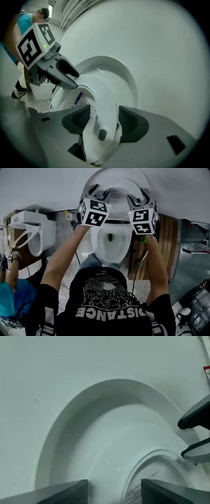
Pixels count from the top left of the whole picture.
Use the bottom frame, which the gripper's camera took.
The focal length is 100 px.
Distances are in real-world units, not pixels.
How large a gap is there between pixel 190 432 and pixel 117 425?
0.640 ft

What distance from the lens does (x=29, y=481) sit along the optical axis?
0.350 feet

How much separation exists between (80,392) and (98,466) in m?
0.107

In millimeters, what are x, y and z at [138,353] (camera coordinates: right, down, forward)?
(95, -201, 255)

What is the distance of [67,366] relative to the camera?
0.168 m

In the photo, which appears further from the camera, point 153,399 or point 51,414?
point 153,399

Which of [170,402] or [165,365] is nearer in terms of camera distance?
[170,402]

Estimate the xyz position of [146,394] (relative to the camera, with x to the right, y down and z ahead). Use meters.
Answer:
(0.082, -0.054, 0.187)

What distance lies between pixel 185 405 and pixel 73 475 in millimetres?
450

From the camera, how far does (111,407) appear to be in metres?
0.171

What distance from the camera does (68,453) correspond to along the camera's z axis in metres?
0.128

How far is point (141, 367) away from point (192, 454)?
24.2 cm

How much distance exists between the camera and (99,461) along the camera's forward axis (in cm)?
14.0

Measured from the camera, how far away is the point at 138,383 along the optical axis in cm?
17.1

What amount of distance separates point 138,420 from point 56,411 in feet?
0.487

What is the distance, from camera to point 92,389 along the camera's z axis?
0.456ft

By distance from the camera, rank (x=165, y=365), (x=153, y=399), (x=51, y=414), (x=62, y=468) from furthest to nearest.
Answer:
(x=165, y=365) → (x=153, y=399) → (x=51, y=414) → (x=62, y=468)

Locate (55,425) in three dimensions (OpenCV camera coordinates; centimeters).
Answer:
(-5.5, 0.6, 10.5)

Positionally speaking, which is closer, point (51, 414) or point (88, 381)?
point (51, 414)

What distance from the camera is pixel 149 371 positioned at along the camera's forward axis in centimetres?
25.6

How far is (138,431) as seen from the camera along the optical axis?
0.179 meters

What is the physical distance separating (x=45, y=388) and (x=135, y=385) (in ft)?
0.502

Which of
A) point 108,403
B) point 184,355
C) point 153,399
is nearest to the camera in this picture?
point 108,403
